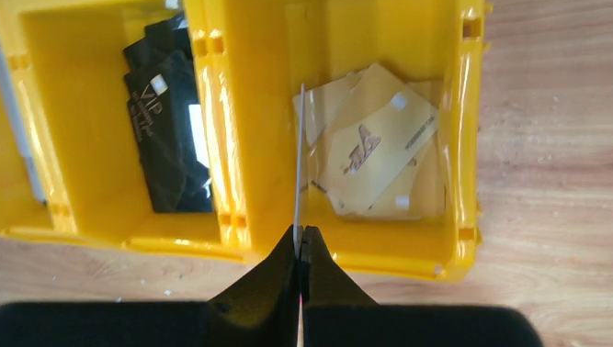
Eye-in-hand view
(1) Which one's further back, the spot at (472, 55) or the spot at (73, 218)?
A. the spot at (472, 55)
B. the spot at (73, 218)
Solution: B.
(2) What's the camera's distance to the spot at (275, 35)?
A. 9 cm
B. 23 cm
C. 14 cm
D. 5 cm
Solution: B.
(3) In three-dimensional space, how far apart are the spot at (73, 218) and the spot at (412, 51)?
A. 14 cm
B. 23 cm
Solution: B.
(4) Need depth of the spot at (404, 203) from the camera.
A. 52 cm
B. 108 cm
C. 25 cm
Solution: C.
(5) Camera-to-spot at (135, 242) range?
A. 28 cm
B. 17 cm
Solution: A.
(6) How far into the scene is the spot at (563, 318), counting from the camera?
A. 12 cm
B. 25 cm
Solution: B.
